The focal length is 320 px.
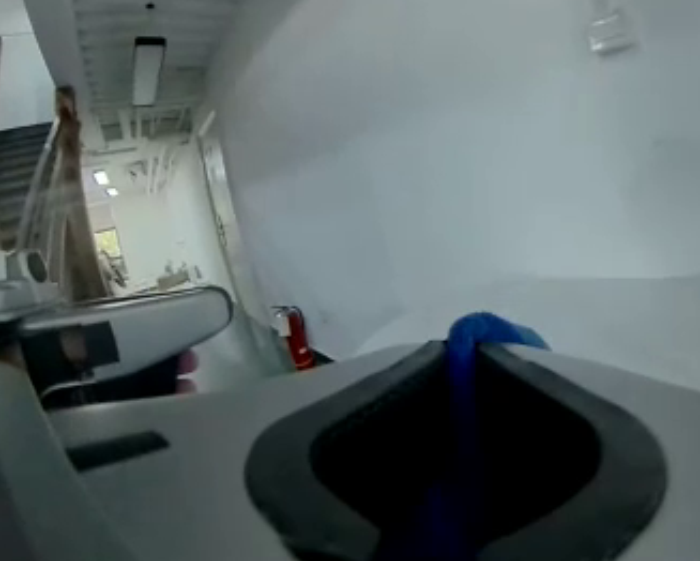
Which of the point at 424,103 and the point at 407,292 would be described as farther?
the point at 407,292

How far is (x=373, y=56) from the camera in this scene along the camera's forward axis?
981 millimetres

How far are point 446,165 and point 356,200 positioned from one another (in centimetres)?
54.4

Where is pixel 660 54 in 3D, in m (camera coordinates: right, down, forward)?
(0.582, -0.411, 0.318)

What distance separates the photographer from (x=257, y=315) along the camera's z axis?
370.6cm

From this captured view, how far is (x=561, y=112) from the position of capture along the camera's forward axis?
54.9 centimetres

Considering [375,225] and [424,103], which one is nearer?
[424,103]

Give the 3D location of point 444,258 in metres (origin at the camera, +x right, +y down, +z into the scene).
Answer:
(0.314, -0.069, 1.073)

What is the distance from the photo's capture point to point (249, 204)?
2.699 m

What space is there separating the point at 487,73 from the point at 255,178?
2.036 m

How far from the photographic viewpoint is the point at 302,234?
1962 mm

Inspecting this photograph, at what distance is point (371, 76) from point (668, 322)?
3.863ft

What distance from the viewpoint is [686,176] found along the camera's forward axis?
387 mm

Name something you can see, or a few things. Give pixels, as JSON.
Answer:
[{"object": "blue tuft", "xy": [467, 343]}]

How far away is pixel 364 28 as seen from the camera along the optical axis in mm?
964

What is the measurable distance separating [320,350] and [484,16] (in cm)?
225.6

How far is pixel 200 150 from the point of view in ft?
12.914

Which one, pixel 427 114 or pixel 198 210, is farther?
pixel 198 210
